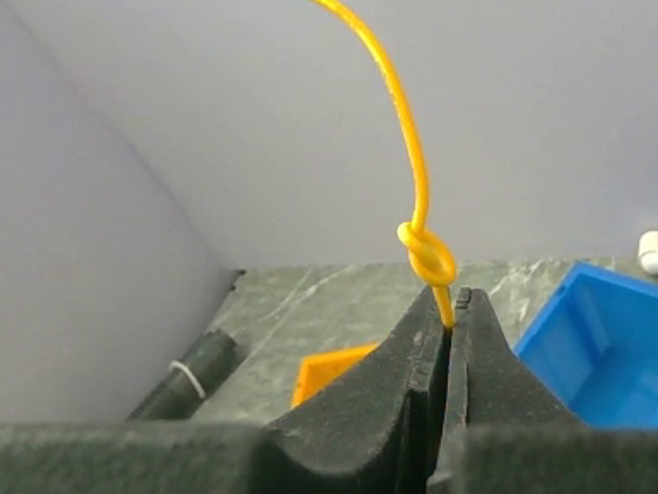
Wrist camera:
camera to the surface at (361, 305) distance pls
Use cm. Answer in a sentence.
From the viewpoint of this photo, the surface at (361, 305) is 93.9 cm away.
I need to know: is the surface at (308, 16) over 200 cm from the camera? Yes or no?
no
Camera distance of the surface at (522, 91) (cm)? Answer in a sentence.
The camera is separated from the surface at (522, 91) by 69.6 cm.
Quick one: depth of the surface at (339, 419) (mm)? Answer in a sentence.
The depth of the surface at (339, 419) is 83 mm.
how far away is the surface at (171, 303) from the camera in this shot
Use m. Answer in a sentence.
The surface at (171, 303) is at a depth of 1.070 m.
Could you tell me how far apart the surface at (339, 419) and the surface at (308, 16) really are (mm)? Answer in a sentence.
The straight-line distance between the surface at (339, 419) and the surface at (308, 16) is 705 mm.
